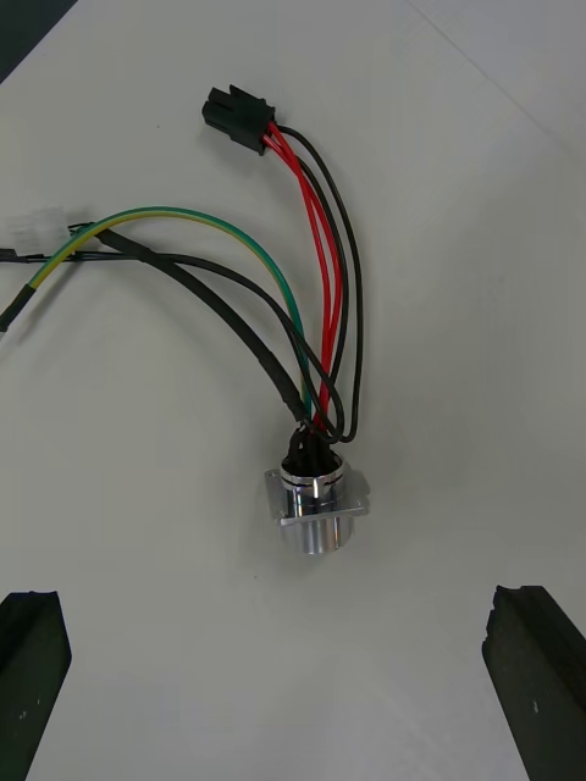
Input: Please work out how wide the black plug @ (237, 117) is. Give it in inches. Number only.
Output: 0.7
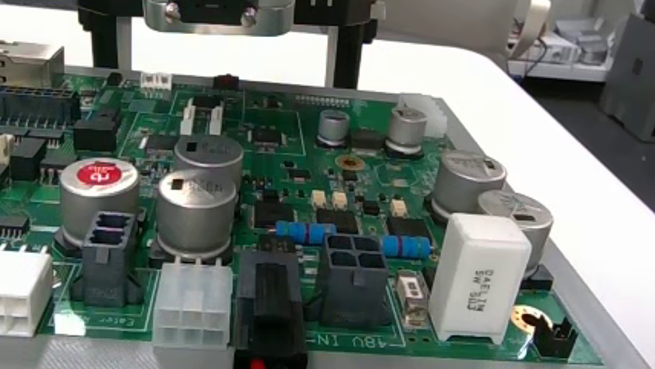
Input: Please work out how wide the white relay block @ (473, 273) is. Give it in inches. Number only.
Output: 0.6
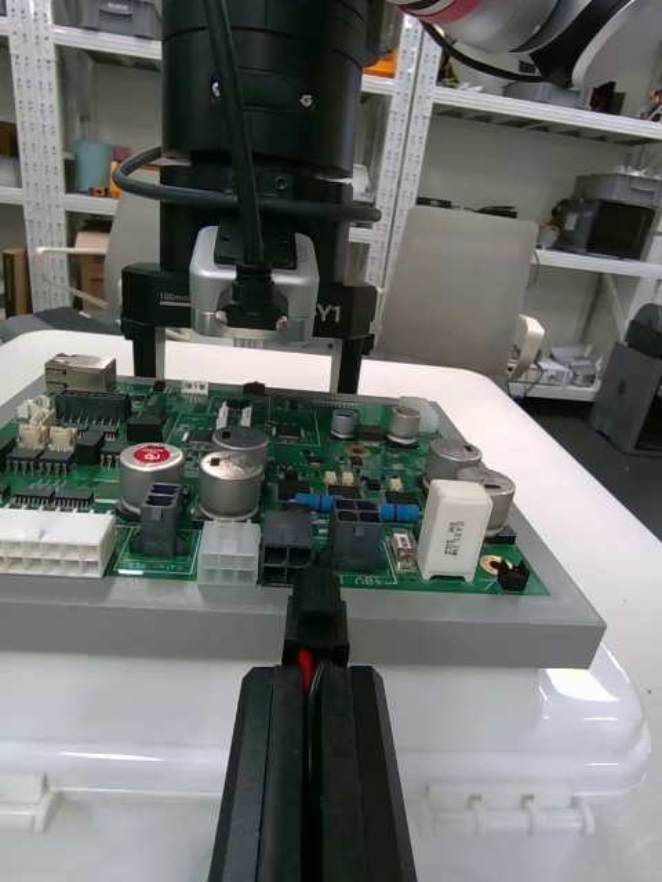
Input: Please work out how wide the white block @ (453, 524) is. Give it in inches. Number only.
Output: 0.6
